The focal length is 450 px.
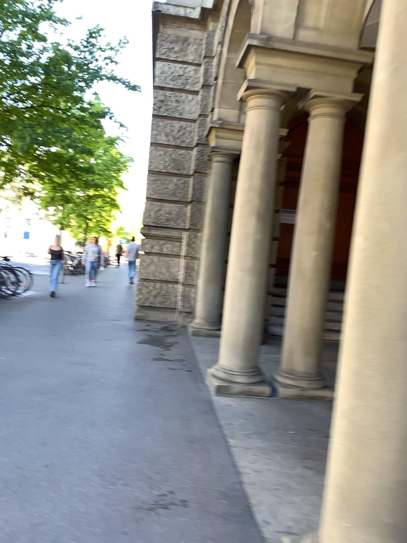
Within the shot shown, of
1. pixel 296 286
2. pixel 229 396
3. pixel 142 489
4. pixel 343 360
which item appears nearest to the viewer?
pixel 343 360

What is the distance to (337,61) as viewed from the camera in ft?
15.0

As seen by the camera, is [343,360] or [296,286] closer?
[343,360]

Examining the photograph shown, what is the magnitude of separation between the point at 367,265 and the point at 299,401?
3030mm

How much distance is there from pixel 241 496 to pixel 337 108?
3.80 metres

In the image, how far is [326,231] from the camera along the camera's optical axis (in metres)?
4.72

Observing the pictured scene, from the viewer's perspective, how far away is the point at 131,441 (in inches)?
131

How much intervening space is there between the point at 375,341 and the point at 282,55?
12.1ft

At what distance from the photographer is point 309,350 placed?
4.73 metres

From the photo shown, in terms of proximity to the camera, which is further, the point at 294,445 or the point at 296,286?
the point at 296,286

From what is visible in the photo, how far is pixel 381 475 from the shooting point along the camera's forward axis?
1678 millimetres

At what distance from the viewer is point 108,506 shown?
250cm

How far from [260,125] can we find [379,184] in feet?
10.2

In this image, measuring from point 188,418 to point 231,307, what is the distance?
1.32 metres

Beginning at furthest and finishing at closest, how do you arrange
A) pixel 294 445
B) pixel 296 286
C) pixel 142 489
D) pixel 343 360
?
pixel 296 286
pixel 294 445
pixel 142 489
pixel 343 360

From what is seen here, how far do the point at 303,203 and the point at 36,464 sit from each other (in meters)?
3.36

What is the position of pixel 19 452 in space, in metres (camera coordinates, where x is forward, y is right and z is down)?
(3.05, -1.25, 1.22)

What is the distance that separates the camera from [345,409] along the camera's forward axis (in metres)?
1.79

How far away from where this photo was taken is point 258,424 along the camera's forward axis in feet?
12.5

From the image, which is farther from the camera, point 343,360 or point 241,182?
point 241,182

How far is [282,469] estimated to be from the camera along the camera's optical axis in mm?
3049

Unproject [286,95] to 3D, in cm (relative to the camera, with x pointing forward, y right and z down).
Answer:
(472, 85, -181)

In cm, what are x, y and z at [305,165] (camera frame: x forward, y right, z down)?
(468, 104, -108)
